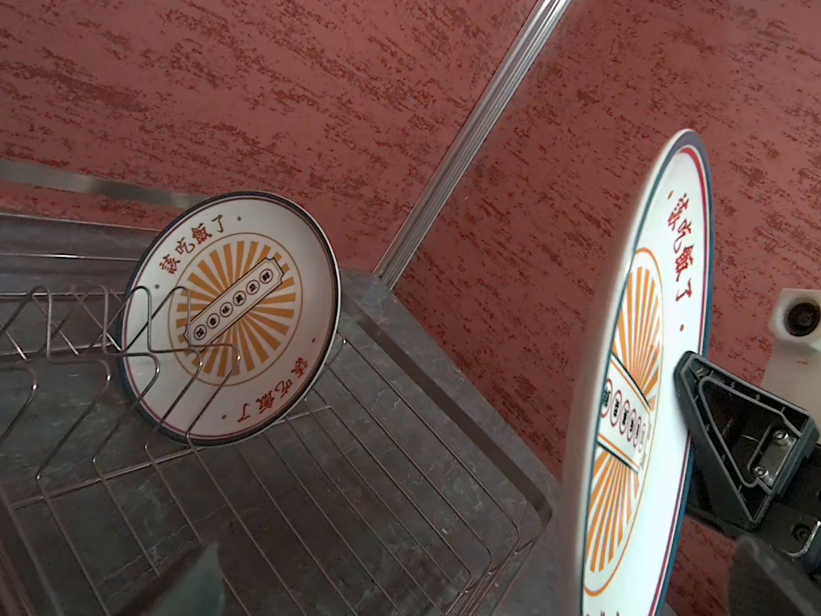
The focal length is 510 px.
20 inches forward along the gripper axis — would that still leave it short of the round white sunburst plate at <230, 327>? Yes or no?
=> no
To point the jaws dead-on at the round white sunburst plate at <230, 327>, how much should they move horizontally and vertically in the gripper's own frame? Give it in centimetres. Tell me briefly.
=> You'd move 18.0 centimetres left and 11.6 centimetres down.
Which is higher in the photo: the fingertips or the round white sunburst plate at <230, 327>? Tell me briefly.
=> The round white sunburst plate at <230, 327> is higher in the photo.
